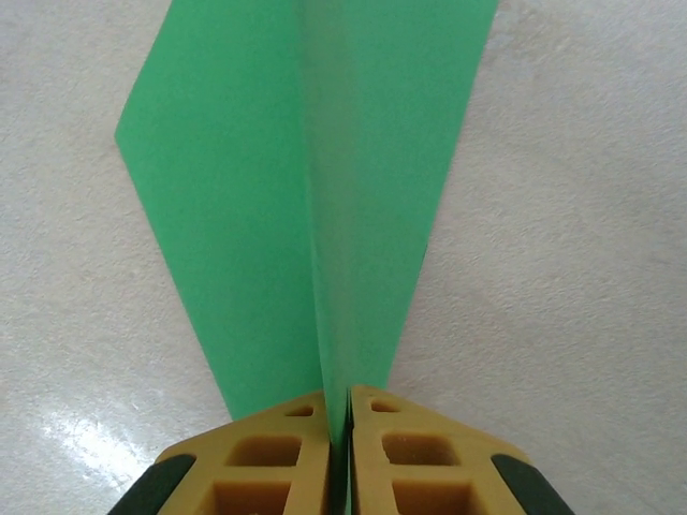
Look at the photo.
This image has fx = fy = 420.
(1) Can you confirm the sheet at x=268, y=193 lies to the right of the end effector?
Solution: no
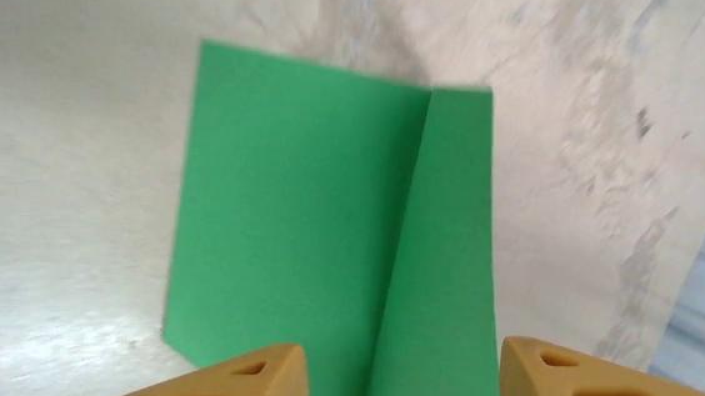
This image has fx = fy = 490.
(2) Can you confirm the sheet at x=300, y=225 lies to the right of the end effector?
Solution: no
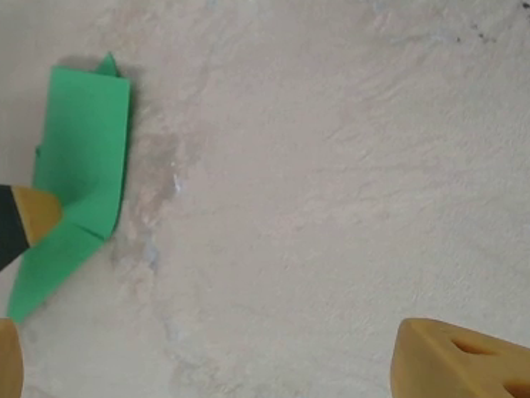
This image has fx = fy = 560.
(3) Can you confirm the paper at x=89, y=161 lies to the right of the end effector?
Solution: no
